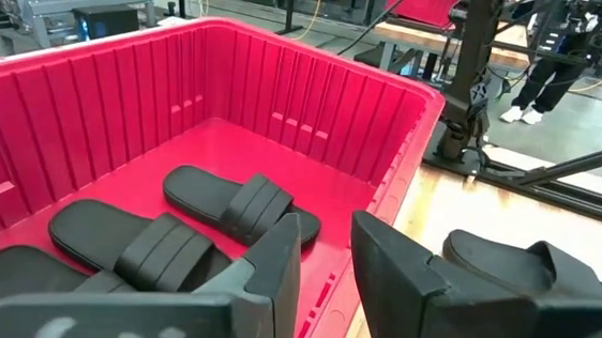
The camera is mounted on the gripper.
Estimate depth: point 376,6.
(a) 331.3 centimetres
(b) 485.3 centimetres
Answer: (b) 485.3 centimetres
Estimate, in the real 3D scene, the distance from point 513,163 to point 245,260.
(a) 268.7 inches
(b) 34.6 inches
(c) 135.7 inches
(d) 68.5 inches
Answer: (b) 34.6 inches
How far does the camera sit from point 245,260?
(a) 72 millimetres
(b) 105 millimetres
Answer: (a) 72 millimetres
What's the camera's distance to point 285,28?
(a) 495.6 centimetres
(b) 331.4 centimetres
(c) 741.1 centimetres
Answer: (a) 495.6 centimetres
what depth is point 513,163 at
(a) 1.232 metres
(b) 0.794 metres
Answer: (b) 0.794 metres
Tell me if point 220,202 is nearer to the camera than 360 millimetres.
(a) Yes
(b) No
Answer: (b) No
